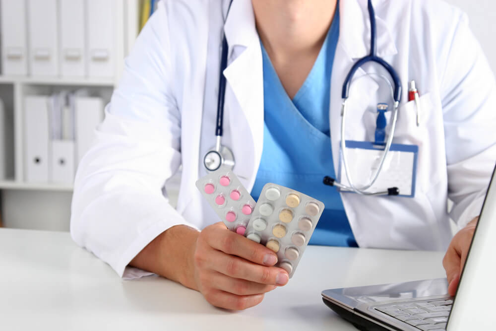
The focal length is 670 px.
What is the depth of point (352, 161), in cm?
115.5
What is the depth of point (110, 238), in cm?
97.0
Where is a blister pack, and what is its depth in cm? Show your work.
Position in the image: (284, 223)
Edges: (282, 186), (290, 277)
Apparent span = sqrt((290 - 282)^2 + (277 - 186)^2) = 91 px
True span ≈ 10.7 cm
Distance = focal length * true span / apparent span = 670 * 10.7 / 91 = 78.8 cm
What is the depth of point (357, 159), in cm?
115.6
